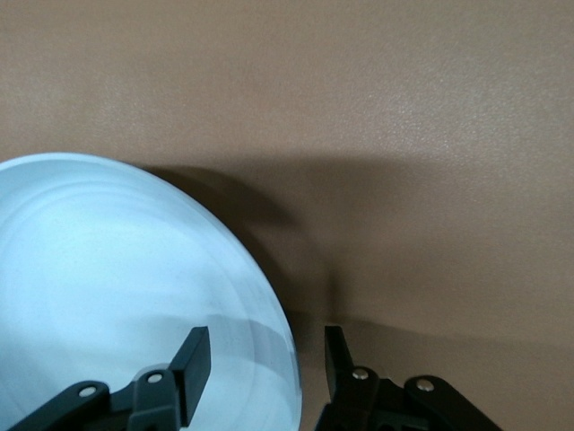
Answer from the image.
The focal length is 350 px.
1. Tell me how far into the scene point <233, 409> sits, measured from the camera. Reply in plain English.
Its depth is about 0.171 m.
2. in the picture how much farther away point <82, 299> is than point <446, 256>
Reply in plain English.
My estimate is 0.042 m.
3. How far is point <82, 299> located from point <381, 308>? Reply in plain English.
That's roughly 0.157 m.
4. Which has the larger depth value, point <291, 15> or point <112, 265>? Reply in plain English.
The more distant is point <112, 265>.
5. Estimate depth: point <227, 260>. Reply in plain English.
It's about 0.158 m away.
